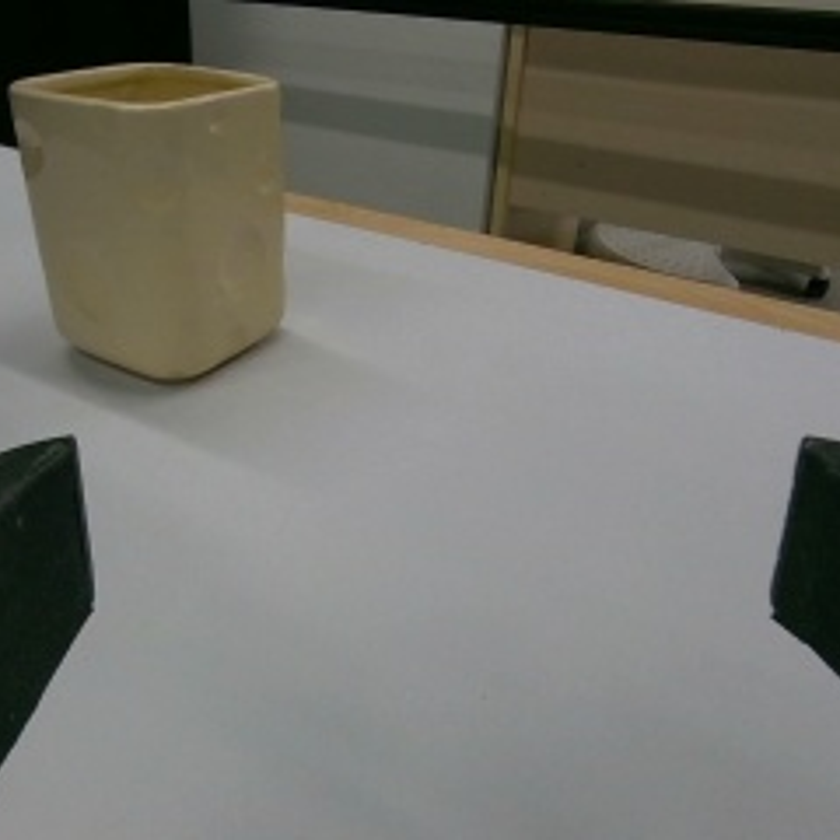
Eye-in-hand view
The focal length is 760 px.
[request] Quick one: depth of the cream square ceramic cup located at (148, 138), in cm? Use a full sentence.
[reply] Relative to the camera, the cream square ceramic cup located at (148, 138) sits at a depth of 25.3 cm.
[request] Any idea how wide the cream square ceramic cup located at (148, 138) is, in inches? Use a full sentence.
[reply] The width across the cream square ceramic cup located at (148, 138) works out to 3.7 in.
